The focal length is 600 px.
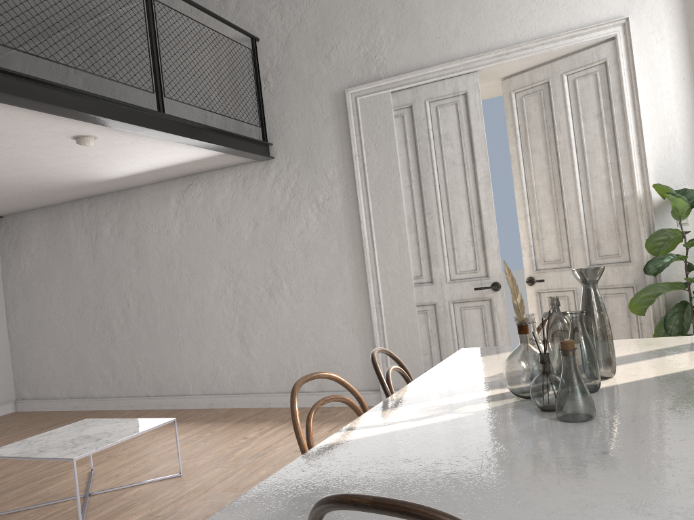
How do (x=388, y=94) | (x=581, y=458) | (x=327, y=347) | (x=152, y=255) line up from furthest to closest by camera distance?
(x=152, y=255)
(x=327, y=347)
(x=388, y=94)
(x=581, y=458)

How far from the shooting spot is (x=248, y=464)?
4192 millimetres

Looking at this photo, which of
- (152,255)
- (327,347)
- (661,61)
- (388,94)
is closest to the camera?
(661,61)

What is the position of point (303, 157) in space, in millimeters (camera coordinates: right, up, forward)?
(-420, 1037, 5780)

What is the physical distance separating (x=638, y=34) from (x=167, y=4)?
4.62 m

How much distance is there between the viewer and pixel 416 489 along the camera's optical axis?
4.08 feet

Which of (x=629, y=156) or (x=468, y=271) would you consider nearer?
(x=629, y=156)

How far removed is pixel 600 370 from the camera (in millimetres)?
2045

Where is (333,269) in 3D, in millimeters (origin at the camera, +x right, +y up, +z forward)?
(-132, -38, 5689)

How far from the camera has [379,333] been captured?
5503mm

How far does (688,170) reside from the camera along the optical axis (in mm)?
4449

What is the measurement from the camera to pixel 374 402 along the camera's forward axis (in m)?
5.53

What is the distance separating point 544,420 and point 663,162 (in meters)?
3.61

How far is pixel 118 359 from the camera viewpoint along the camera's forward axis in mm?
6860

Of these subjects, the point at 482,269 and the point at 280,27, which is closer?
the point at 482,269

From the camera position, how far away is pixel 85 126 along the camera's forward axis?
13.6ft

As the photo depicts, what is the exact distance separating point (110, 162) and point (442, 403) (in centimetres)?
434

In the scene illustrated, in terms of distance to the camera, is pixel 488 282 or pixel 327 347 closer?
pixel 488 282

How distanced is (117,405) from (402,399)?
5625 mm

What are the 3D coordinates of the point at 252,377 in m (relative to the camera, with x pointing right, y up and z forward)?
(-0.96, -1.14, 6.11)

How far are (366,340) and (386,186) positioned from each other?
1.43 m

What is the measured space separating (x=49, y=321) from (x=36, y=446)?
396 centimetres

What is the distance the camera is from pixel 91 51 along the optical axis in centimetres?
686
